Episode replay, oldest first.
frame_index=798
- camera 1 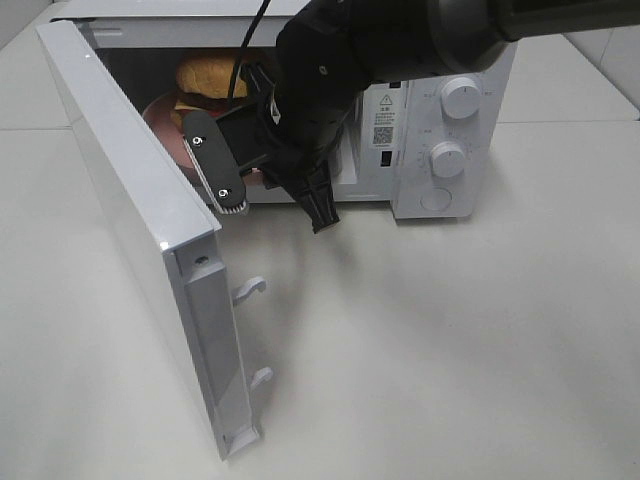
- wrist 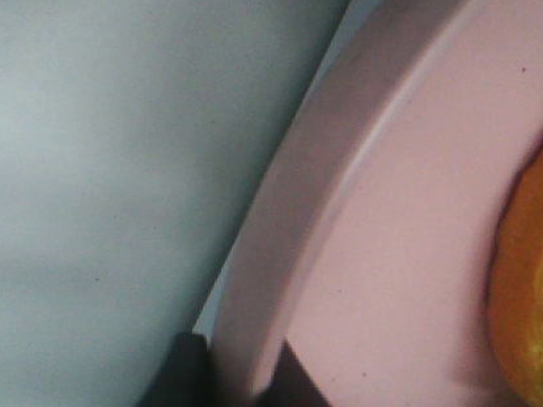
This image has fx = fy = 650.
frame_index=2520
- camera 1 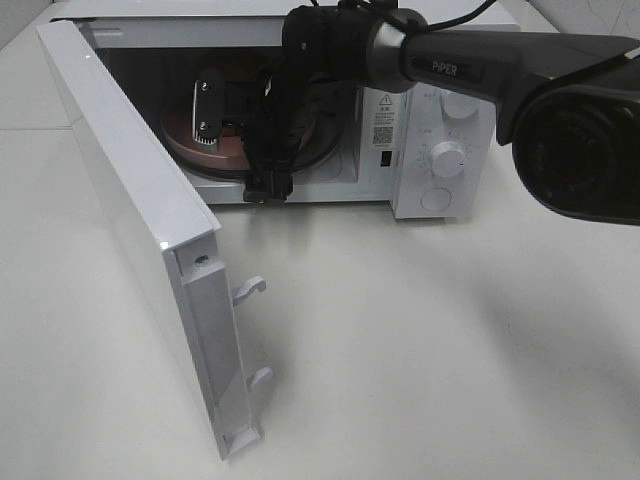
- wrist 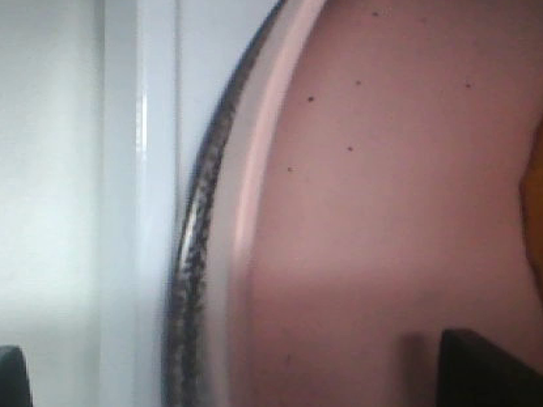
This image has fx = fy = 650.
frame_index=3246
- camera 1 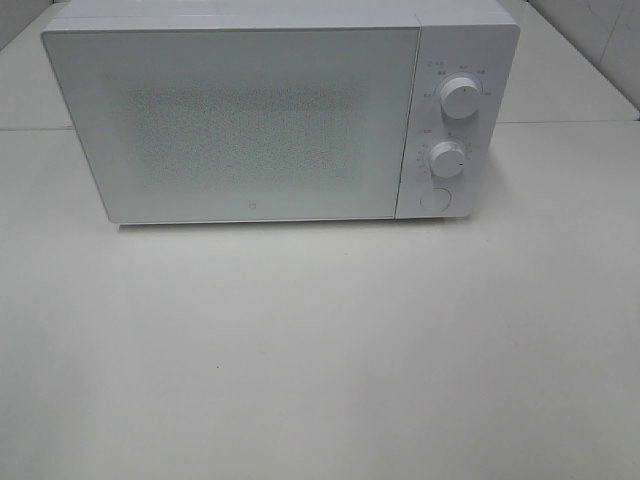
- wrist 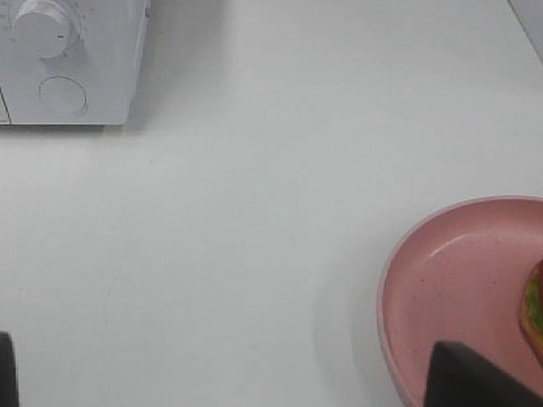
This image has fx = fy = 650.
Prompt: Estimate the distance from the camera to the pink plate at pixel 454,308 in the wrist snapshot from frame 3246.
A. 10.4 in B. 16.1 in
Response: B. 16.1 in

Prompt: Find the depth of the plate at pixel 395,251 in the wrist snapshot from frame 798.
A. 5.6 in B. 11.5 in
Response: A. 5.6 in

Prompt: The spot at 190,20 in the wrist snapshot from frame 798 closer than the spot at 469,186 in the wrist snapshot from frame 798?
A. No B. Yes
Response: A. No

